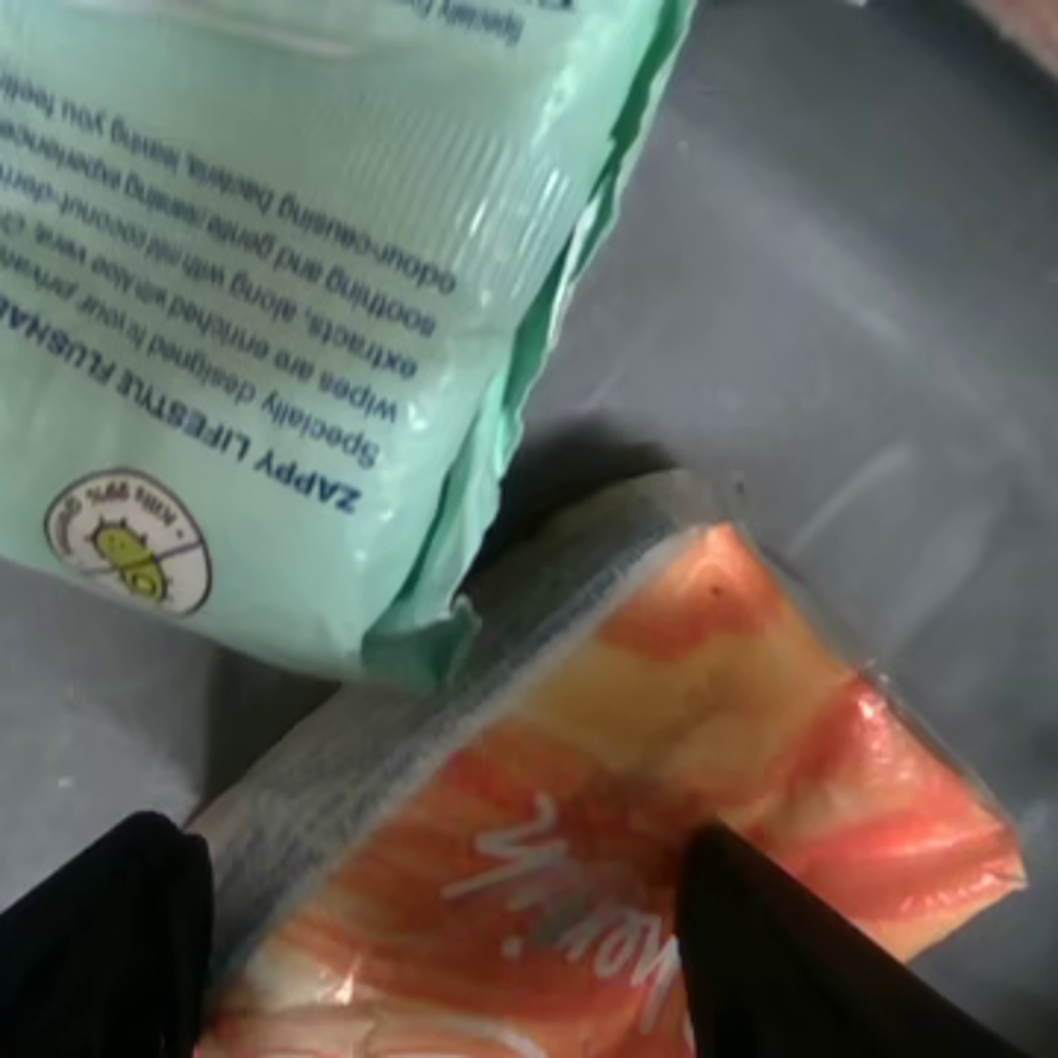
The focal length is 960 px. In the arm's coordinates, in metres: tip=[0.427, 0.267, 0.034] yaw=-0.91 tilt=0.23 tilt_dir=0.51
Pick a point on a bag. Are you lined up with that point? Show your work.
Bag: pixel (98, 268)
Spot straight below the gripper: (429, 869)
Error right in the image ≈ -0.026 m
Error up in the image ≈ 0.058 m
Image right, in the arm's axes = (cos(yaw), sin(yaw)) = (cos(-0.91), sin(-0.91)) = (0.614, -0.790)
Image up, in the arm's axes = (-sin(yaw), cos(yaw)) = (0.790, 0.614)
Move = error right × image right + error up × image up = -0.026 × (0.614, -0.790) + 0.058 × (0.790, 0.614) = (0.030, 0.056) m
Target = tip + move = (0.427, 0.267) + (0.030, 0.056) = (0.457, 0.323) m
Distance to move = √(0.030² + 0.056²) = 0.064 m
Lined up (within 0.02 m)? 0.064 ≥ 0.02, so no
